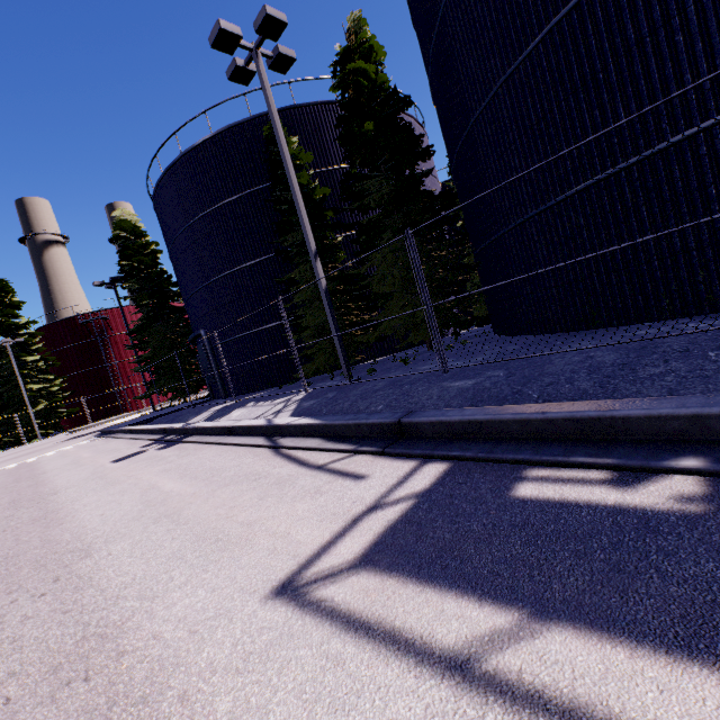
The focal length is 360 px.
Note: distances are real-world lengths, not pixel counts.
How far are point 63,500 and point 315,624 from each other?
7040 mm

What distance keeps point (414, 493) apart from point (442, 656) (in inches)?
59.5

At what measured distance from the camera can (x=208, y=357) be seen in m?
20.1

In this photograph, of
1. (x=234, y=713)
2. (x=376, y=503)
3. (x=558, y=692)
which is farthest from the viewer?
(x=376, y=503)

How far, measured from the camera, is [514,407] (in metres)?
3.56

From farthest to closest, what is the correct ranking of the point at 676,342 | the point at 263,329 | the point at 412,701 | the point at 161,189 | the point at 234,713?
the point at 161,189, the point at 263,329, the point at 676,342, the point at 234,713, the point at 412,701

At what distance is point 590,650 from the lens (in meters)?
1.37

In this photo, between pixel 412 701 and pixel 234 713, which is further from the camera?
pixel 234 713

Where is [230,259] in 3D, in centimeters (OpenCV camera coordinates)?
(-635, -492, 1759)

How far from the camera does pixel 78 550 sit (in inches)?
152

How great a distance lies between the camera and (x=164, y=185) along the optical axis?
19016 mm

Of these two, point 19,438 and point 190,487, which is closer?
point 190,487

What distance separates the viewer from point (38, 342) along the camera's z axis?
41.9 m

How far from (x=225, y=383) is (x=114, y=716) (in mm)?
19104

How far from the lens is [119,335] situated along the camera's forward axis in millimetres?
41688

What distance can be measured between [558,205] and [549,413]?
265 inches

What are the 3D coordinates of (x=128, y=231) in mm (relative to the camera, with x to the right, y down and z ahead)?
(-16105, -8973, 25078)

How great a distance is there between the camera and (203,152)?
17.1m

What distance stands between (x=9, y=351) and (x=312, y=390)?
39.3 metres

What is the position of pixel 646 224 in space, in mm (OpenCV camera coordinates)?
(5219, -2471, 6562)

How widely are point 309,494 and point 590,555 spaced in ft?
8.11

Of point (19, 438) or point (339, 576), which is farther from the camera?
point (19, 438)

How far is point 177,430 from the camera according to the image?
35.1 ft
